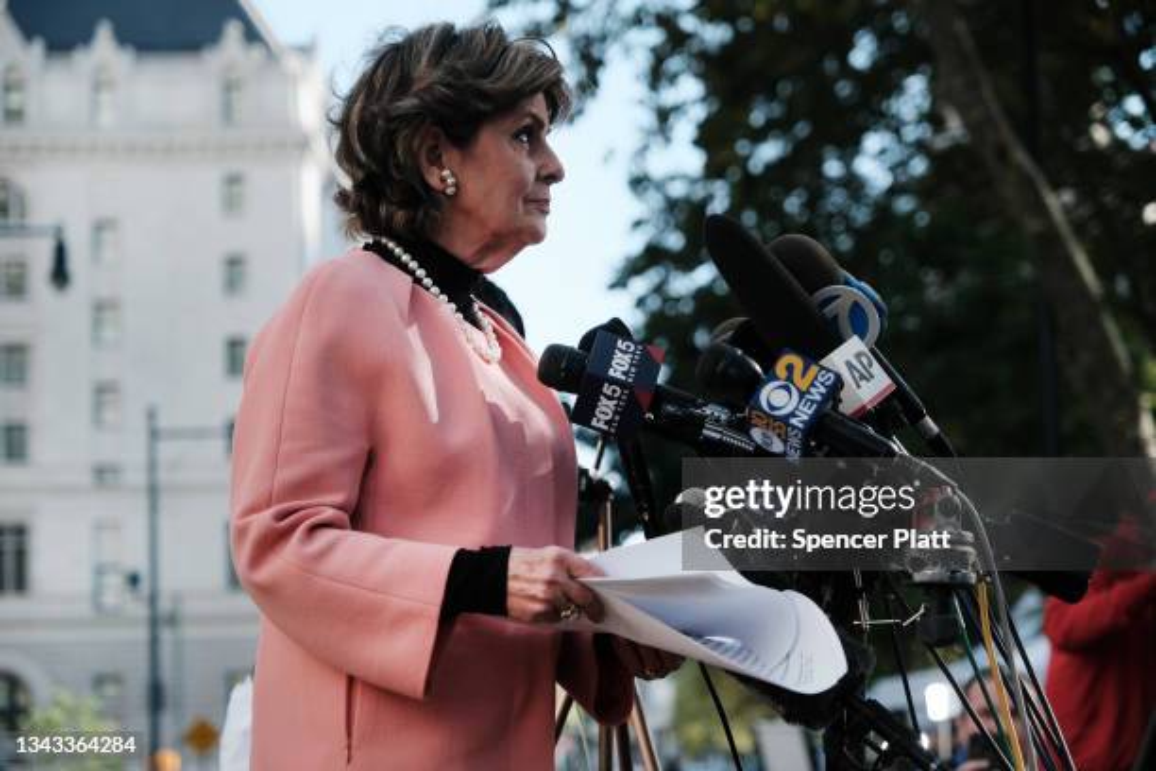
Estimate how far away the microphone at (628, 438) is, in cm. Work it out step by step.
Edges: (611, 318), (664, 529)
Physical size across the view ≈ 35.6 cm
Size in the image = sqrt((664 - 611)^2 + (529 - 318)^2) = 218 px
Focal length ≈ 2000 px
Distance = focal length * physical size / size in the image = 2000 * 35.6 / 218 = 326.6 cm
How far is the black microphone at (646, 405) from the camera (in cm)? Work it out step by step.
Edges: (538, 373), (761, 450)
Physical size across the view ≈ 35.5 cm
Size in the image = sqrt((761 - 538)^2 + (450 - 373)^2) = 236 px
Distance = focal length * physical size / size in the image = 2000 * 35.5 / 236 = 300.8 cm
